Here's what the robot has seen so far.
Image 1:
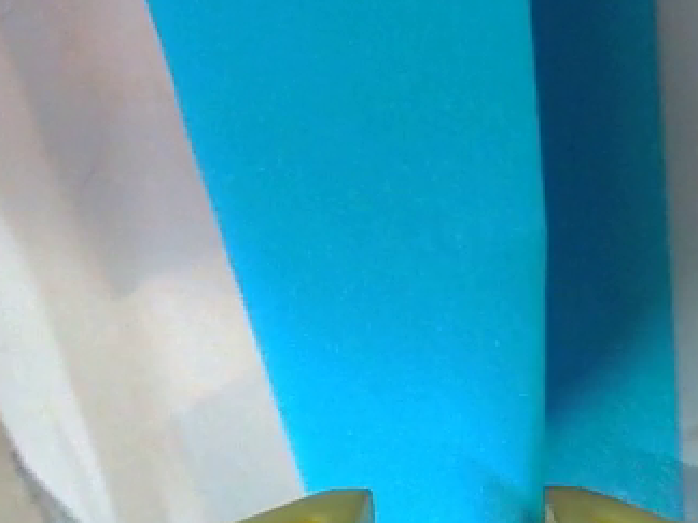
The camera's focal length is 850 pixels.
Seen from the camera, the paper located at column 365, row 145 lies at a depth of 12 cm.
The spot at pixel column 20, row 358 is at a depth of 49 cm.
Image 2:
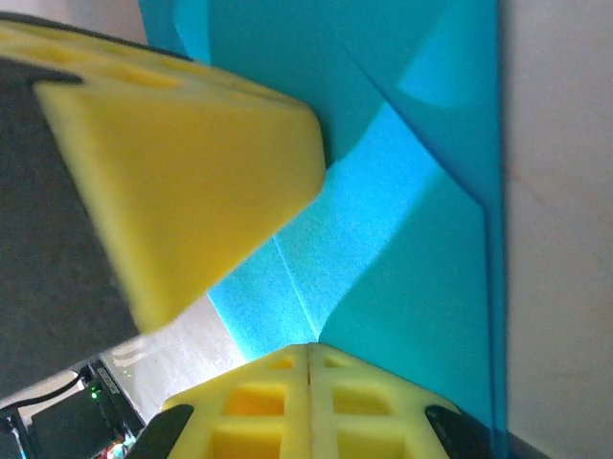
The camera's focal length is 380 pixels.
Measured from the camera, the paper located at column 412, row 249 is 6 cm away.
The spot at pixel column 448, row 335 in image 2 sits 6 cm from the camera.
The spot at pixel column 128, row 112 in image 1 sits 19 cm from the camera.
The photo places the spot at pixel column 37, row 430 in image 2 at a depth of 32 cm.
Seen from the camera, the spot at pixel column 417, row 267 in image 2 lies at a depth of 6 cm.
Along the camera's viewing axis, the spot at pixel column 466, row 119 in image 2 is 5 cm out.
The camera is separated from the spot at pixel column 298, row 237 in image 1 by 15 cm.
